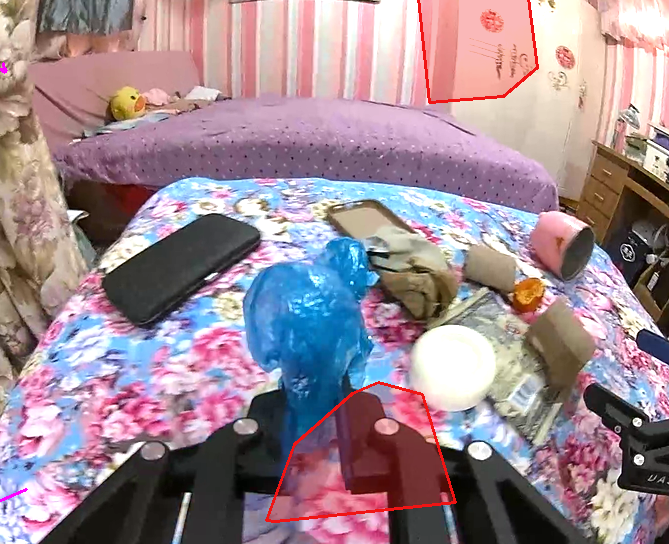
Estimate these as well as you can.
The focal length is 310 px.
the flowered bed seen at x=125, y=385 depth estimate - 155 mm
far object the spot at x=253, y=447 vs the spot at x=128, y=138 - the spot at x=128, y=138
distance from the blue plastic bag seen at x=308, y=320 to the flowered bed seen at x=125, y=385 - 158 mm
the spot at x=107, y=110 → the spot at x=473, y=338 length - 2020 mm
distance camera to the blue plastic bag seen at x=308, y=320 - 86 mm
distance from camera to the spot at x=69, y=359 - 157 mm
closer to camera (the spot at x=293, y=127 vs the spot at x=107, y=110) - the spot at x=293, y=127
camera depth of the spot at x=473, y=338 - 190 mm
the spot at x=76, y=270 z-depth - 370 mm
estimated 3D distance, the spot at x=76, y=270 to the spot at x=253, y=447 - 505 mm
